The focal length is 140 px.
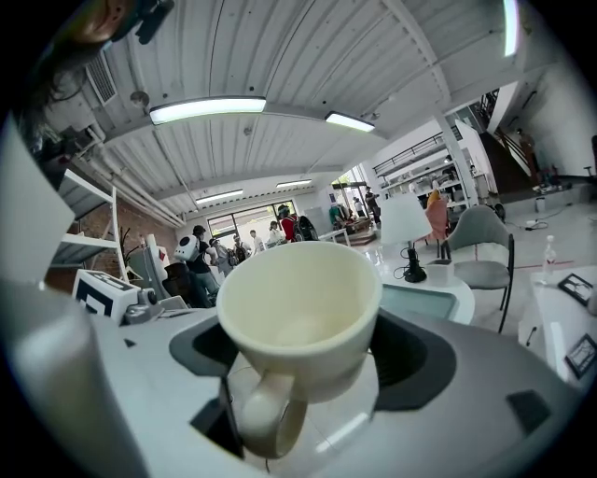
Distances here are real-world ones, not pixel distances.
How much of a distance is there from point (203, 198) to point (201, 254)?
166.4 cm

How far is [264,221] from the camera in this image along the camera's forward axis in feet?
14.374

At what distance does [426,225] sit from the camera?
1.365 ft

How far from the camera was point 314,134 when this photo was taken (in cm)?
255.0

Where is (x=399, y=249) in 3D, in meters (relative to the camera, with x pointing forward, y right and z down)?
(2.627, 2.053, 0.232)

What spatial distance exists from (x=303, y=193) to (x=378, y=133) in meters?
3.021

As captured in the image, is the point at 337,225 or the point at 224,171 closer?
the point at 224,171

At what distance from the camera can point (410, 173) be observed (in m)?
2.665

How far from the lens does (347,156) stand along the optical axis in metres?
3.887

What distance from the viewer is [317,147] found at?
3.047 meters

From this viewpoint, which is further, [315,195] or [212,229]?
[315,195]

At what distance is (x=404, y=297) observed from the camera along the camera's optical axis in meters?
0.425

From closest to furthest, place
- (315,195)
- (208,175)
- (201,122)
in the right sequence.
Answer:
1. (201,122)
2. (208,175)
3. (315,195)

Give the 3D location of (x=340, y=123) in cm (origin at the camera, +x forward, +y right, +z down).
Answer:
(187.2, 61.0, -186.5)

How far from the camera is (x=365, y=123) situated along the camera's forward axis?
196.7 centimetres

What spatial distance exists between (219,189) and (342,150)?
3505 millimetres

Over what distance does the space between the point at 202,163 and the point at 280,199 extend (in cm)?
271.8

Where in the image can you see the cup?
(300, 294)
